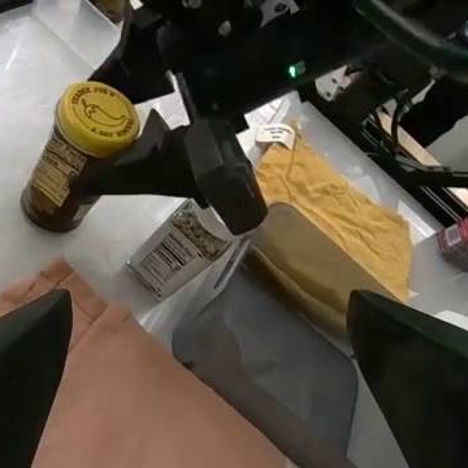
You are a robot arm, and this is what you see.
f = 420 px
fingers to the yellow-capped jar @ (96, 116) forward along the gripper's axis	15.4 cm.
the yellow-capped jar left-right offset from the jaws	Left 5.6 cm.
